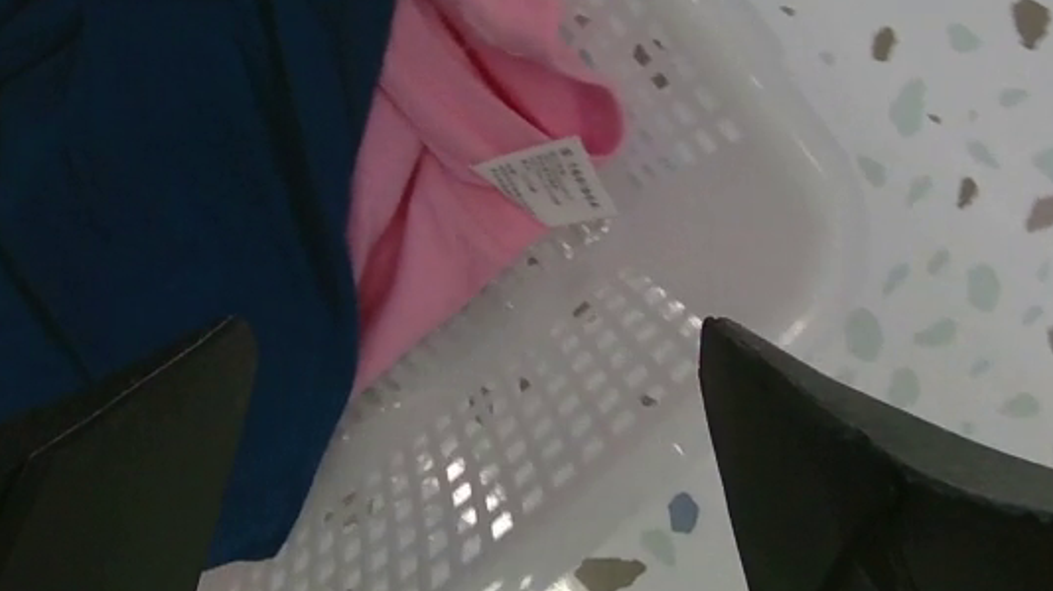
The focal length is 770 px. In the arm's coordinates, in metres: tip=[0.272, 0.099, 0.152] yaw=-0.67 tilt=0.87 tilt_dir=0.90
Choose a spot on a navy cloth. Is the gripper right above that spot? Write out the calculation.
Navy cloth: at (119, 109)
Spot straight below the gripper: (486, 287)
Error right in the image ≈ -0.110 m
Error up in the image ≈ 0.056 m
Image right, in the arm's axes = (cos(yaw), sin(yaw)) = (cos(-0.67), sin(-0.67)) = (0.784, -0.621)
Image up, in the arm's axes = (-sin(yaw), cos(yaw)) = (0.621, 0.784)
Move = error right × image right + error up × image up = -0.110 × (0.784, -0.621) + 0.056 × (0.621, 0.784) = (-0.051, 0.112) m
Target = tip + move = (0.272, 0.099) + (-0.051, 0.112) = (0.221, 0.211) m
Length of the move = √((-0.051)² + 0.112²) = 0.123 m
Lined up (within 0.02 m)? 0.123 ≥ 0.02, so no
